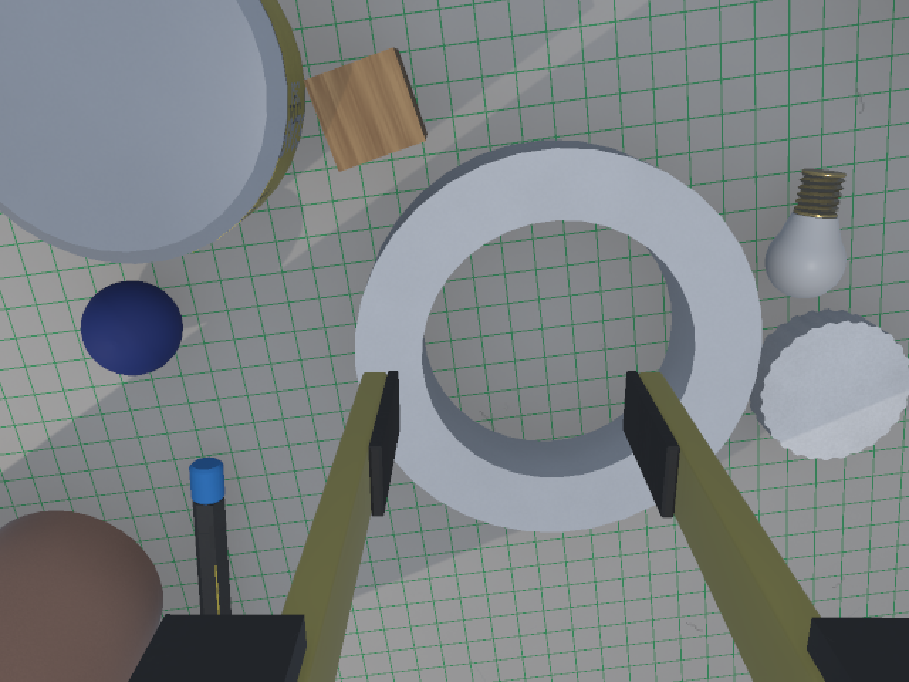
When the ball and the cube are compared by distance to the fingertips, the closer is the cube.
The side-to-side move that centers the gripper on the bulb is 8.4 cm right.
From the current fingertip position, the pencil is reached by moving 9.1 cm left, 7.3 cm down and 6.1 cm forward.
To center on the cap, the arm must translate right.
Relative to the jaws and in their own frame, the can is 8.6 cm left, 5.7 cm up and 3.4 cm forward.
